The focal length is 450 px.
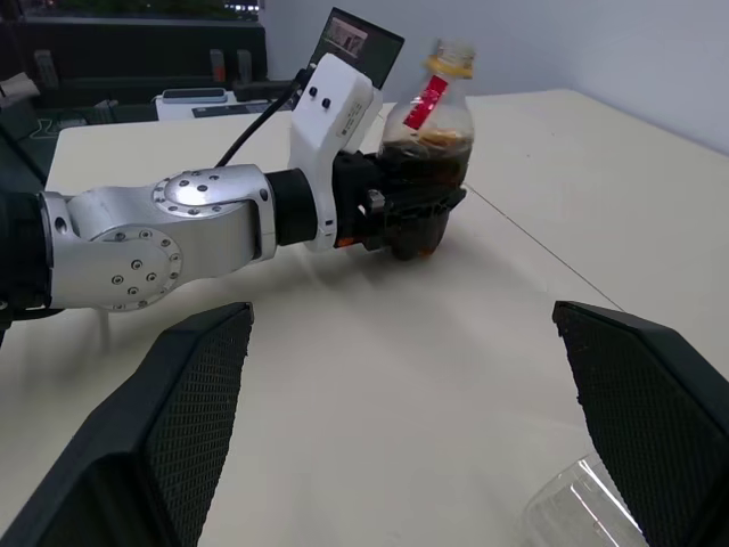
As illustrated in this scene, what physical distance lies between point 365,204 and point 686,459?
0.231 m

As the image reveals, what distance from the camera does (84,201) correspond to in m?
0.216

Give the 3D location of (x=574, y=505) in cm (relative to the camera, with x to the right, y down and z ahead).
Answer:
(10.1, 10.7, 20.7)

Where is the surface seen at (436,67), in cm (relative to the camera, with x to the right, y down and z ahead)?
(4.8, -13.0, 27.5)

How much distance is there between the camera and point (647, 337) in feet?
0.242

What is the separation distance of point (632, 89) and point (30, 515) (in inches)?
31.22

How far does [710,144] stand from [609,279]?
39.3 cm

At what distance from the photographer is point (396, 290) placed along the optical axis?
317 mm

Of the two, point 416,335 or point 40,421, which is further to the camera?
point 416,335

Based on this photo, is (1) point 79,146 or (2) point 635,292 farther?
(1) point 79,146

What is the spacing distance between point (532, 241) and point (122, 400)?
1.203 feet

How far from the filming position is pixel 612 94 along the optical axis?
0.668m

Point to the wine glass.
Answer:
(581, 507)

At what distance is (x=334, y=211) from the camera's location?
10.63 inches

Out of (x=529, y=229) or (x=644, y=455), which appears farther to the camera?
(x=529, y=229)

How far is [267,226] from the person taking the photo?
25.9cm

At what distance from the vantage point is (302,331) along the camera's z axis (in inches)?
11.11

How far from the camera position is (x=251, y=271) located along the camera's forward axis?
0.322 m
